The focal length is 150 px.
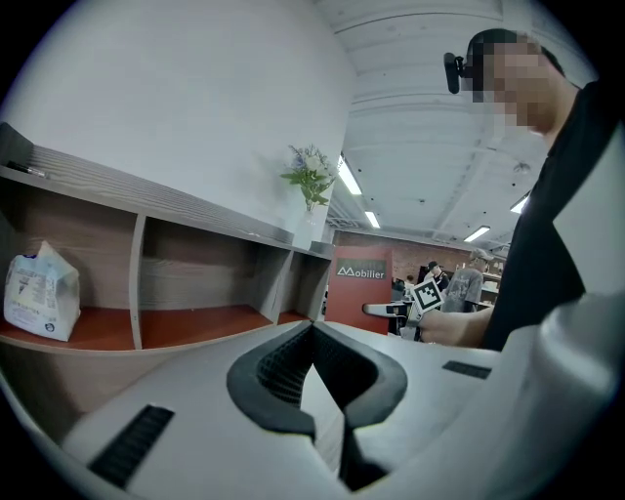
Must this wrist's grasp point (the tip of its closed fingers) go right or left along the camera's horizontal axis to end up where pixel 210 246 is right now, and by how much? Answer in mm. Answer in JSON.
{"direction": "left", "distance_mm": 258}

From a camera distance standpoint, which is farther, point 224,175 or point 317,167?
point 317,167

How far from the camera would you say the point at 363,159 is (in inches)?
85.68

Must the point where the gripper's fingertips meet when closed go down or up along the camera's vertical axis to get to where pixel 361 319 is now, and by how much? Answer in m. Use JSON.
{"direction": "down", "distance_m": 0.128}

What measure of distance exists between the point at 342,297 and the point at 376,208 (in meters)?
3.972

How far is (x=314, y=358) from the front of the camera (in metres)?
0.099

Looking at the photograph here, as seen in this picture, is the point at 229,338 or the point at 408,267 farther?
the point at 408,267

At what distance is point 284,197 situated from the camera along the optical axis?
1.630 ft

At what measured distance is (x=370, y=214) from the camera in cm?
365.3

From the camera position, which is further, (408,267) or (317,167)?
(408,267)

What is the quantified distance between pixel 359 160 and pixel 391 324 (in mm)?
2635

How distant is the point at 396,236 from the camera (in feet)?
14.986

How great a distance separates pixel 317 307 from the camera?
586mm

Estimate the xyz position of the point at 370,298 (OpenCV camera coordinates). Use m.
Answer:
(0.156, 0.128, 0.365)

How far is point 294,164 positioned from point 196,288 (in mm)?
397

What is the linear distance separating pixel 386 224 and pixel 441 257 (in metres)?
2.173

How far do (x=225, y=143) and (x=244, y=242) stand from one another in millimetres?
272

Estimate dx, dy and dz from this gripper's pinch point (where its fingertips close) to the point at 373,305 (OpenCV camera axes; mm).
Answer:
(149, 86, 235)

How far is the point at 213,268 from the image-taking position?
33.8cm

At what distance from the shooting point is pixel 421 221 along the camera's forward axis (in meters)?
3.518

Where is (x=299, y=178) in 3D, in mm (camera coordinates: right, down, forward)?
(-35, -208, 400)

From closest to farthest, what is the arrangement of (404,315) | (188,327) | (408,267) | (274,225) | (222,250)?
(188,327) → (404,315) → (222,250) → (274,225) → (408,267)

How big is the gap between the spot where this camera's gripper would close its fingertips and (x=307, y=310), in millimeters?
543

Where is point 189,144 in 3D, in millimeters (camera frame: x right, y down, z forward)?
(-264, -231, 224)

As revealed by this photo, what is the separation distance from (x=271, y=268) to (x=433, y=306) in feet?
1.369

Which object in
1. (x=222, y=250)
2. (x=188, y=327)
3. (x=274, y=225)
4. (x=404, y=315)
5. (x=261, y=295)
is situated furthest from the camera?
(x=274, y=225)

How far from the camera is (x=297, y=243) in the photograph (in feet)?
1.582
